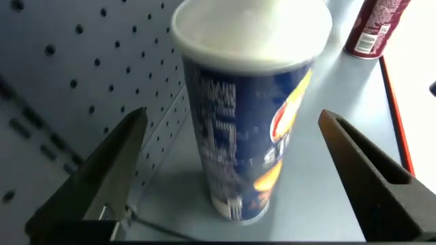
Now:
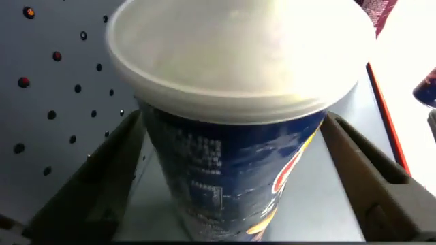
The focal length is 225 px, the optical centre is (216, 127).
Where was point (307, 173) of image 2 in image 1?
[314, 155]
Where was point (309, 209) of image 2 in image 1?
[313, 185]
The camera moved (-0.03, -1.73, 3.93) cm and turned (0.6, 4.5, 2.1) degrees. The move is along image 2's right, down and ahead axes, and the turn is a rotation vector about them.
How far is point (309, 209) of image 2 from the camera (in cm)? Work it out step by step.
Match in image 1: (313, 185)
Lens distortion: small
With the camera's turn undone = (313, 185) rotated by (-0.6, -4.5, -2.1) degrees = (295, 183)
Parallax in y = 183 - 209 = -26 px
Pixels from centre = 183 - 127 = 56 px
Depth = (focal length * move down - pixels from centre * move ahead) / parallax = (225 * (-1.73) - 56 * 3.93) / (-26) = (-389.25 - 220.08) / (-26) = -609.33 / (-26) = 23.4 cm
